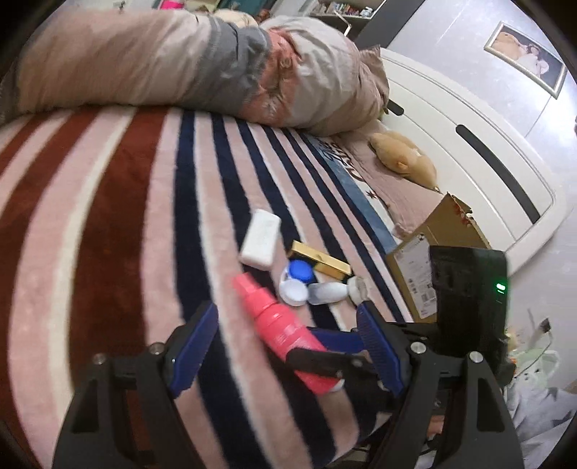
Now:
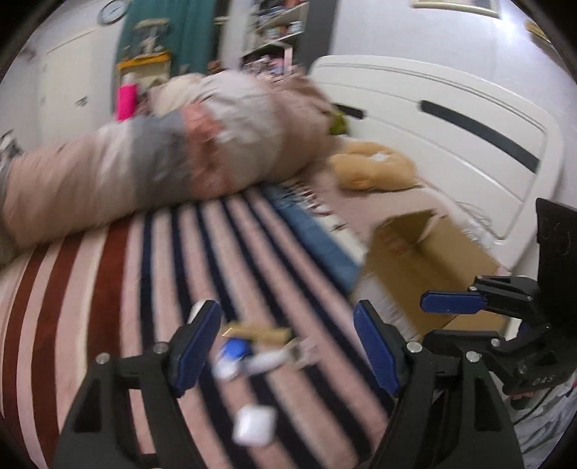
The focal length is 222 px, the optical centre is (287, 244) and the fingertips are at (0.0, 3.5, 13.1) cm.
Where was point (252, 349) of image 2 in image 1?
[315, 275]
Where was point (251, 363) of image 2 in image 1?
[319, 290]
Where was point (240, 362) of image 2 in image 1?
[311, 286]
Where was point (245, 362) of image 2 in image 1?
[313, 287]
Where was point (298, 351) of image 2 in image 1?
[361, 288]
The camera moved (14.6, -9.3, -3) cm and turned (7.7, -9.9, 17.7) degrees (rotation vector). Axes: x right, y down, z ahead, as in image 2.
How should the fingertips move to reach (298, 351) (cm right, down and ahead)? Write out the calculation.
Same point in image 1: (361, 288)
Lens distortion: small
Corrected for the turn = (361, 288) rotated by (-7.7, 9.9, -17.7) degrees = (426, 290)
Disparity in x = 426 - 298 = 128 px
Pixels from centre = 426 - 287 = 139 px
Depth = (focal length * move right - pixels from centre * move ahead) / disparity = (222 * 14.6 - 139 * (-3)) / 128 = (3241.2 - (-417)) / 128 = 3658.2 / 128 = 28.6 cm
Right of the camera: about 1.5 cm
Down from the camera: about 15.0 cm
Offset = (right, down, depth) - fingertips = (1.5, 15.0, 28.6) - (0.0, 3.5, 13.1) = (1.5, 11.5, 15.5) cm
If I closed now, would that point be between the fingertips? no
